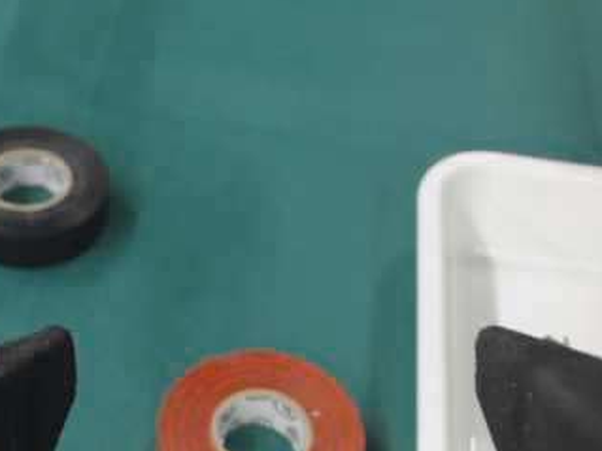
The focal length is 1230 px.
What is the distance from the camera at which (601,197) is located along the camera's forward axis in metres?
0.51

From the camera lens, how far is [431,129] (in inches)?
22.77

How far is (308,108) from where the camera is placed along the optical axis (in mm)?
577

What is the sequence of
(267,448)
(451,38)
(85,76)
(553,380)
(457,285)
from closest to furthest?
(553,380), (267,448), (457,285), (85,76), (451,38)

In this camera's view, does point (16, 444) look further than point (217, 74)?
No

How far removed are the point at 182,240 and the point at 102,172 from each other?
0.04 meters

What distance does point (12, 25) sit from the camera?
23.26 inches

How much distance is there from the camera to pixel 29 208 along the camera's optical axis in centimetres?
48.4

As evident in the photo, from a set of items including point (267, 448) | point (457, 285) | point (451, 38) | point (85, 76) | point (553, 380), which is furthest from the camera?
point (451, 38)

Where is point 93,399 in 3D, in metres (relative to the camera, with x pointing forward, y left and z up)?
(0.444, 0.076, -0.063)

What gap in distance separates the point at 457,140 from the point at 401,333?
12.6 cm

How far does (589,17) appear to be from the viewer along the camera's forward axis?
663mm

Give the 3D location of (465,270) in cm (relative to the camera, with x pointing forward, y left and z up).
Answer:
(51.0, -6.8, -1.9)

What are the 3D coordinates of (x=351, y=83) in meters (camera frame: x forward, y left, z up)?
(0.595, -0.025, 0.068)

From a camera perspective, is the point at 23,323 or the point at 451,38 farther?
the point at 451,38

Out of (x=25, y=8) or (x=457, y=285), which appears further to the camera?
(x=25, y=8)

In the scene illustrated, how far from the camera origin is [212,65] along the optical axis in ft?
1.94

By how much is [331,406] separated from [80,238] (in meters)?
0.13

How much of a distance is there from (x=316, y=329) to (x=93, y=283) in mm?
90

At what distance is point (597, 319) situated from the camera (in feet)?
1.65

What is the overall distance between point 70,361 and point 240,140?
41.0 cm

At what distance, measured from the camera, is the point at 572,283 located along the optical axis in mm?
516

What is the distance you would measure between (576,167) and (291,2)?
0.20m
